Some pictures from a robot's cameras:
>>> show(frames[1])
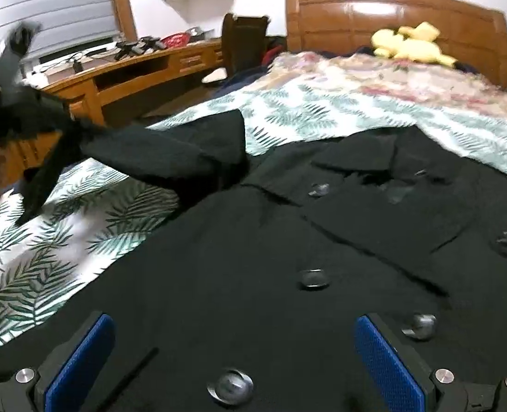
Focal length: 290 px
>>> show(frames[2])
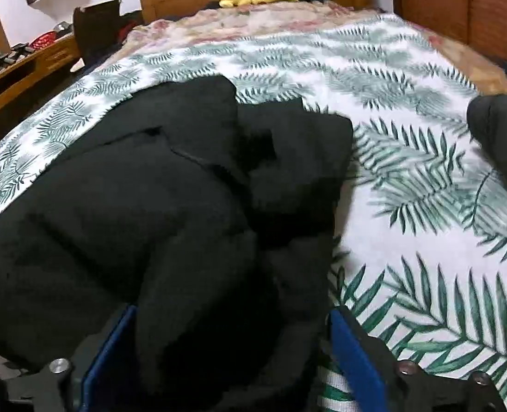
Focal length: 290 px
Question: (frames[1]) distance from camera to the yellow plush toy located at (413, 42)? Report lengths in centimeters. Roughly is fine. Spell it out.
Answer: One hundred twelve centimetres.

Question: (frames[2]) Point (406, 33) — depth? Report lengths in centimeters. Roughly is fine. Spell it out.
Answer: Forty-eight centimetres.

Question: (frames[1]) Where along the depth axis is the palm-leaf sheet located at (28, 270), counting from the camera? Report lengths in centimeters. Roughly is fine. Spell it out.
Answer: Twenty-five centimetres.

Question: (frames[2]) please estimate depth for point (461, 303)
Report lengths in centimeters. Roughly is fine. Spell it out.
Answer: Eleven centimetres.

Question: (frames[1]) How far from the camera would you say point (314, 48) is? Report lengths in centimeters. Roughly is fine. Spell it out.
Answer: One hundred fifty-two centimetres.

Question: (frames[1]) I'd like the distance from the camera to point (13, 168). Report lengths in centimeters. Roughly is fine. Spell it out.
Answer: Seventy-seven centimetres.

